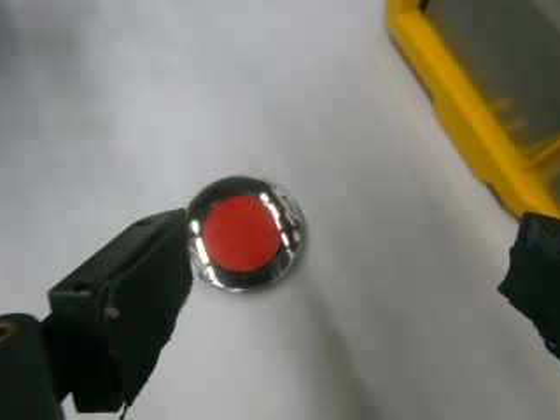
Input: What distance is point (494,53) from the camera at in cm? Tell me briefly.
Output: Roughly 18.9 centimetres from the viewpoint.
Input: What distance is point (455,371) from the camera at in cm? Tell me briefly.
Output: Roughly 18.3 centimetres from the viewpoint.
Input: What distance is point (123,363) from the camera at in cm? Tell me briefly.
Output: Roughly 6.8 centimetres from the viewpoint.
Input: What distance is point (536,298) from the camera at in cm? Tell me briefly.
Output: Roughly 7.8 centimetres from the viewpoint.
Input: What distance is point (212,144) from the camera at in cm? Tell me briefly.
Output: Roughly 22.5 centimetres from the viewpoint.
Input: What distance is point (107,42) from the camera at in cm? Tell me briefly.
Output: Roughly 25.0 centimetres from the viewpoint.
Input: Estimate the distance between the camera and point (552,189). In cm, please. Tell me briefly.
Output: Estimated at 18.6 centimetres.
